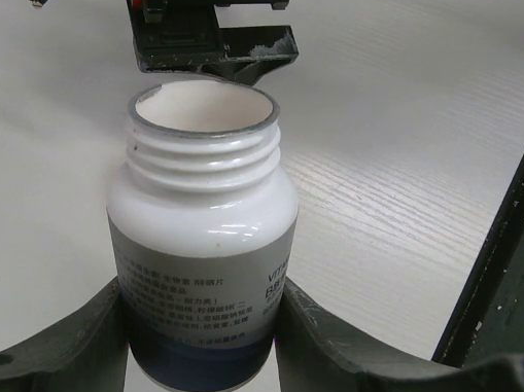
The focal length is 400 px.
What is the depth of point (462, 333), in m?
0.305
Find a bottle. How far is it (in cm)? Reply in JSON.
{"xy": [203, 203], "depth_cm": 9.1}
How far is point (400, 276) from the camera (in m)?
0.311
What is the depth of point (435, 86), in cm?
32.3
